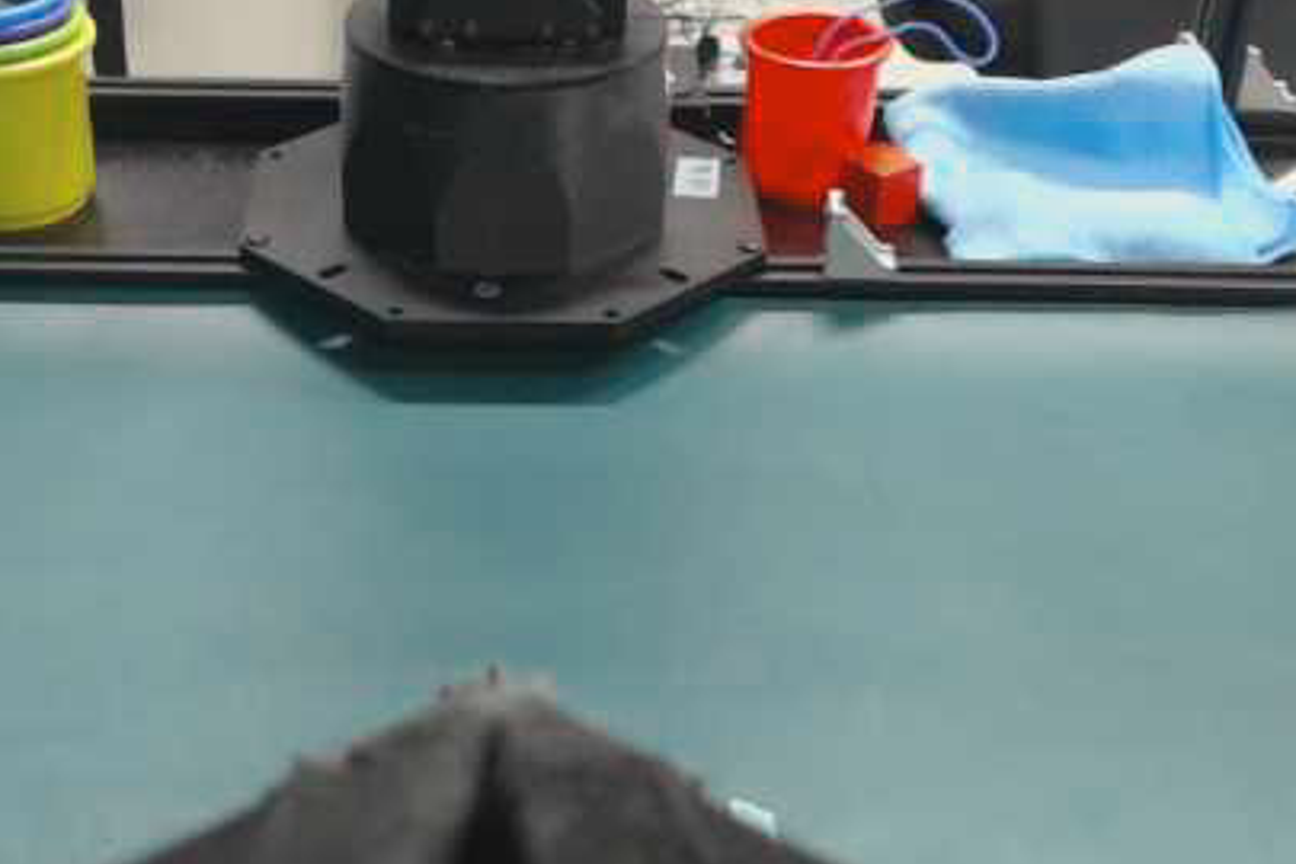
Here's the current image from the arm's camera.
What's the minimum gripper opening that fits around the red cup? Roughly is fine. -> Best guess: 0.05m.
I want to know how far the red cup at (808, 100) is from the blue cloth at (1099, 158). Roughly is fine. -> roughly 0.14m
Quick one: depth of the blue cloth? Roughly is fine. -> 0.84m, roughly.
